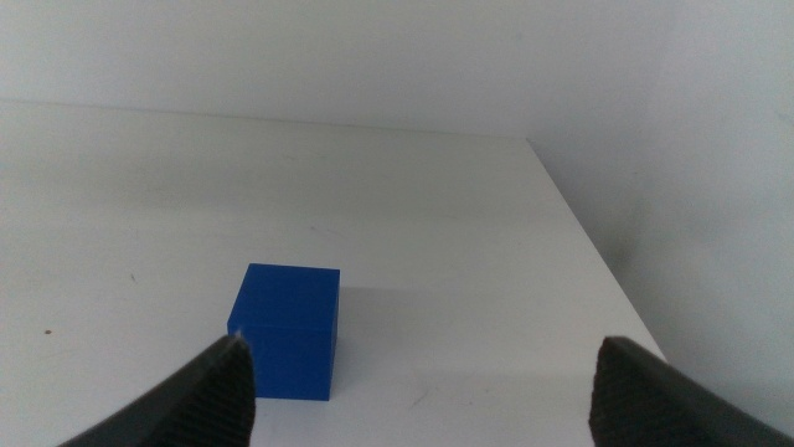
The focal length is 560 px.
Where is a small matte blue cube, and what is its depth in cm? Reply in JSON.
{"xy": [285, 309], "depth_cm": 27.9}
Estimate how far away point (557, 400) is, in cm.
31.3
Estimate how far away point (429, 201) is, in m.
0.509
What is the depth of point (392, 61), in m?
0.615
